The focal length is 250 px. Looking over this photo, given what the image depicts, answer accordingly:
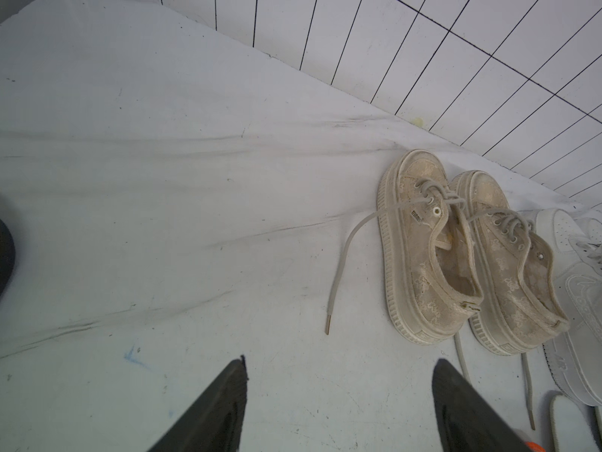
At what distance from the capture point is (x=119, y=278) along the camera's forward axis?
0.231 meters

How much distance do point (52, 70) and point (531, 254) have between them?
0.575 m

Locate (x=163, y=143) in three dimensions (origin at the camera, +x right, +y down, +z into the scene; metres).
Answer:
(-0.144, -0.082, 0.290)

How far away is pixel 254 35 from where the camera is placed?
1.304ft

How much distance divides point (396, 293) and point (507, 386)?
0.190 meters

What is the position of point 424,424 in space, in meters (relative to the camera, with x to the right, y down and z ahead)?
(0.126, 0.189, 0.244)

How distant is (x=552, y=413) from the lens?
27.4cm

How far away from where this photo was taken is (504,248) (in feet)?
0.934

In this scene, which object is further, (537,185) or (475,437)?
(537,185)

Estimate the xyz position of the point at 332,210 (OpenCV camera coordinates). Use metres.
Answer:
(0.041, -0.018, 0.315)

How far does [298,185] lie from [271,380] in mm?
196

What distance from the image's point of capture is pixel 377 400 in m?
0.242

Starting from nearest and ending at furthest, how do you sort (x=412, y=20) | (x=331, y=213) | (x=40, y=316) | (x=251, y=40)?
1. (x=40, y=316)
2. (x=331, y=213)
3. (x=412, y=20)
4. (x=251, y=40)

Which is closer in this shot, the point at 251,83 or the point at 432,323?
the point at 432,323

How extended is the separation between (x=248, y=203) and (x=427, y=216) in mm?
194

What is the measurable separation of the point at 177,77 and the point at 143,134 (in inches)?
3.60

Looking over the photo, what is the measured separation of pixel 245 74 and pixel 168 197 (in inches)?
8.04

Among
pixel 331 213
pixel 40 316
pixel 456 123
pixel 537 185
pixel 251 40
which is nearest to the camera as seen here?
pixel 40 316

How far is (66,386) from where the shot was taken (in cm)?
19.8

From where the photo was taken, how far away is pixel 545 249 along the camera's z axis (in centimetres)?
27.9

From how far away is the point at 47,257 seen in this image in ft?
0.740

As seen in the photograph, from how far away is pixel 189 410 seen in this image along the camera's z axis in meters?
0.071

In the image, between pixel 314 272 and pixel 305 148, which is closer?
pixel 314 272
